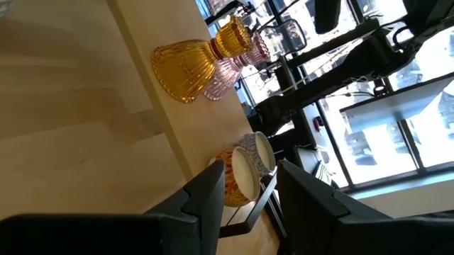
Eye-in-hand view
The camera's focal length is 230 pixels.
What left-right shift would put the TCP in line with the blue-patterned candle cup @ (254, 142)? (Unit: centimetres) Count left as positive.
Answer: -2
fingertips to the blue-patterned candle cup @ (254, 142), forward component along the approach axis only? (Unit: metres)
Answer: 0.18
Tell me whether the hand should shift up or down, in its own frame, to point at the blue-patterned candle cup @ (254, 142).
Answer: down
